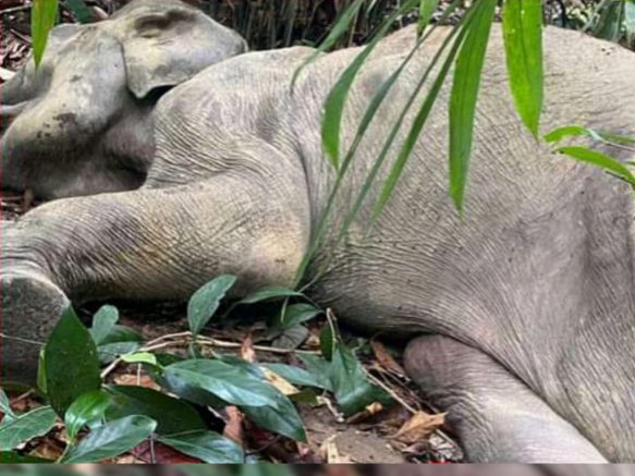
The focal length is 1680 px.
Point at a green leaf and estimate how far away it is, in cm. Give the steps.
Pixel: (420, 116)
Edges: (373, 220), (466, 15)
Size in pixels = √((466 - 373)² + (220 - 15)²) = 225 px
True size ≈ 28.6 cm
Depth = focal length · true size / size in pixels = 1680 · 28.6 / 225 = 213.5 cm
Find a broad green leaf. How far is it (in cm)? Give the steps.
Pixel: (467, 98)
Edges: (454, 205), (480, 0)
Size in pixels = √((480 - 454)² + (205 - 0)²) = 207 px
True size ≈ 26.3 cm
Depth = focal length · true size / size in pixels = 1680 · 26.3 / 207 = 213.4 cm
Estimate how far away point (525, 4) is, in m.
2.134
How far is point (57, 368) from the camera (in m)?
3.067
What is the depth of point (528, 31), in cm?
215.4
